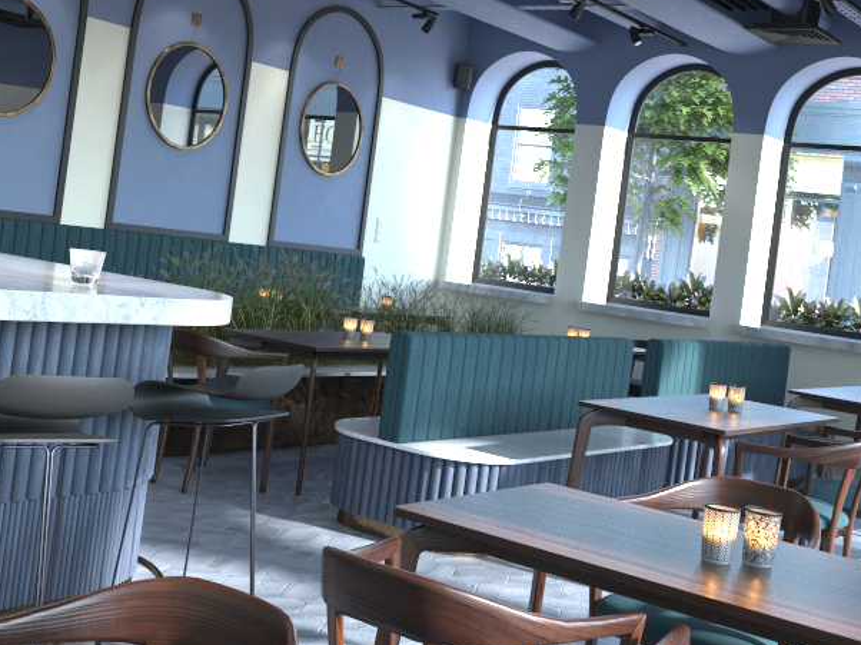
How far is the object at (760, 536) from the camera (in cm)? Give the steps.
Endpoints: (764, 508), (756, 567)
Physical span ≈ 13.1 cm
Span in pixels = sqrt((764 - 756)^2 + (567 - 508)^2) = 60 px
Focal length ≈ 1270 px
Depth = focal length * physical span / span in pixels = 1270 * 13.1 / 60 = 277.3 cm
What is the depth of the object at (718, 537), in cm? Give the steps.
Endpoints: (723, 504), (713, 563)
Physical span ≈ 12.9 cm
Span in pixels = sqrt((723 - 713)^2 + (563 - 504)^2) = 60 px
Depth = focal length * physical span / span in pixels = 1270 * 12.9 / 60 = 273.1 cm
